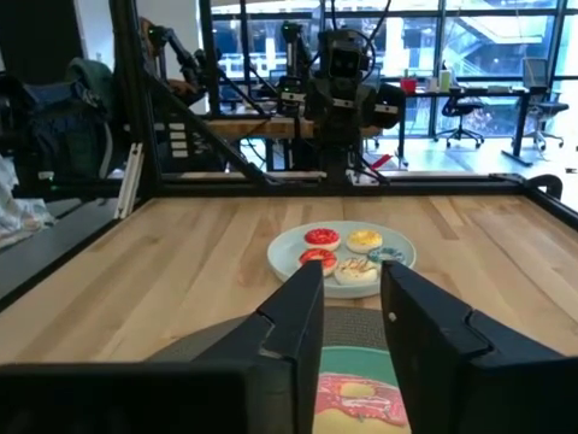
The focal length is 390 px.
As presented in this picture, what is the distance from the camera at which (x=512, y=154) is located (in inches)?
156.99

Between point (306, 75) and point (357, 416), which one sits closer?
point (357, 416)

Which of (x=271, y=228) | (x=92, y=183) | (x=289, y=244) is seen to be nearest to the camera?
(x=289, y=244)

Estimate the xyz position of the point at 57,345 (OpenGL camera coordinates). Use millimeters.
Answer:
(-214, -119, -381)

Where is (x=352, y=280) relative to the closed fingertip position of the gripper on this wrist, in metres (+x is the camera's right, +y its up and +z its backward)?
(0.052, -0.053, -0.328)

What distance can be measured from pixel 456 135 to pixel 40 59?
384.2 cm

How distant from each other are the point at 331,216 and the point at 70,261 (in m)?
0.38

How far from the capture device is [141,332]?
39.3 centimetres

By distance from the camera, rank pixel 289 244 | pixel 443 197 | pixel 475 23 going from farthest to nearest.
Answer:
pixel 475 23, pixel 443 197, pixel 289 244

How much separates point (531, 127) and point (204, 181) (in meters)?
4.33

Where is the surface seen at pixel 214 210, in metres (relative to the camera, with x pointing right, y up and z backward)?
(-0.128, 0.012, -0.702)

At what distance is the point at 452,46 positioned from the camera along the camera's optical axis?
3.92 m

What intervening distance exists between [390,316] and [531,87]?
4675 millimetres

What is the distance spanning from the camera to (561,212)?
60.0cm

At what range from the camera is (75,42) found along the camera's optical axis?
3039 millimetres

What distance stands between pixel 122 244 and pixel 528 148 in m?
4.54

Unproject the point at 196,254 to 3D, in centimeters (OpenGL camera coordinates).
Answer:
(-12.3, -5.1, -54.2)

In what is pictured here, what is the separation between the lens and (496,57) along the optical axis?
387.3 cm

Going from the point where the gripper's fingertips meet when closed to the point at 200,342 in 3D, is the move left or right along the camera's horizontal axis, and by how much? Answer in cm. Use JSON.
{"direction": "left", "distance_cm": 10.0}

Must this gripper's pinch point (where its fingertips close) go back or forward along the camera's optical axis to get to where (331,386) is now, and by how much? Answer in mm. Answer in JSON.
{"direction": "forward", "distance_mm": 150}

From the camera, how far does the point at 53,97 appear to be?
2.698 feet

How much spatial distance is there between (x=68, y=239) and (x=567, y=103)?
15.233 feet

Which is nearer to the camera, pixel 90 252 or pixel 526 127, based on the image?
pixel 90 252

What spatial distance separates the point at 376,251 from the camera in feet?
1.66

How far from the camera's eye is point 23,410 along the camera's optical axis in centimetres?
3.8

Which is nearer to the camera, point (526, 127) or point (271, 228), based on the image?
point (271, 228)

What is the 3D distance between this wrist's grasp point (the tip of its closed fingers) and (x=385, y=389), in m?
0.17
